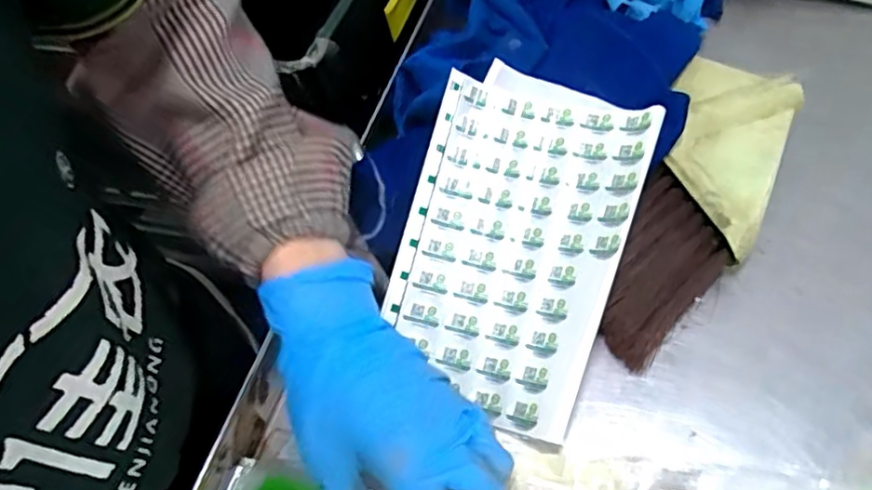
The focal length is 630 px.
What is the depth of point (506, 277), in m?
0.38
